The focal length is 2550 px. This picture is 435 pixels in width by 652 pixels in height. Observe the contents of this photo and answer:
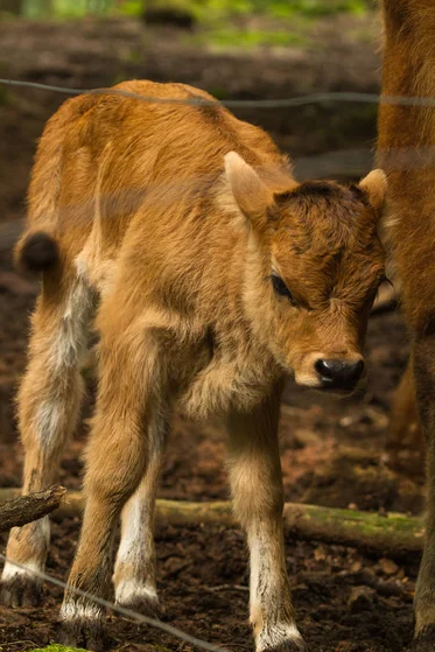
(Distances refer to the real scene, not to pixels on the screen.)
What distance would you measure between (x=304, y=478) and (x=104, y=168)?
5.36m

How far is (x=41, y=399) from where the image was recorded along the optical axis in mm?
13505

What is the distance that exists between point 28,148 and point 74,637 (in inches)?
794

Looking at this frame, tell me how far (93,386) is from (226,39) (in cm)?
2311

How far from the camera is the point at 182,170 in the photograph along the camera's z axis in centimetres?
1228

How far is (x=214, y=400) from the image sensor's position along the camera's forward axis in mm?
11483

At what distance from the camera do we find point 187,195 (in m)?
12.0

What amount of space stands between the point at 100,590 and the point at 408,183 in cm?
267

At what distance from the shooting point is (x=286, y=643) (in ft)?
38.7

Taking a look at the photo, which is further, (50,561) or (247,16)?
(247,16)

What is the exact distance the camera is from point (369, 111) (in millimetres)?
32700

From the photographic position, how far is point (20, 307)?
80.5ft

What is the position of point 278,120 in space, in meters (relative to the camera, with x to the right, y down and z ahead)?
(0.80, -2.70, 33.60)

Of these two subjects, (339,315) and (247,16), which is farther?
(247,16)

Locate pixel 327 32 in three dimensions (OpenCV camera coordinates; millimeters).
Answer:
(1984, -5319, 46178)

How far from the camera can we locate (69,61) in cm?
3751

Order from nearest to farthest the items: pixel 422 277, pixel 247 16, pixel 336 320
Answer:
pixel 336 320
pixel 422 277
pixel 247 16

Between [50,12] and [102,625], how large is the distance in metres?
61.4

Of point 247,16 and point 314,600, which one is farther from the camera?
point 247,16

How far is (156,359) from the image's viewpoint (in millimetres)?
11546

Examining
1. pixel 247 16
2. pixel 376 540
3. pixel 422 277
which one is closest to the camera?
pixel 422 277

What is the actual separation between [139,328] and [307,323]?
4.79ft

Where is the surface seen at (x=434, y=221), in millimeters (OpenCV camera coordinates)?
(1056, -511, 12418)
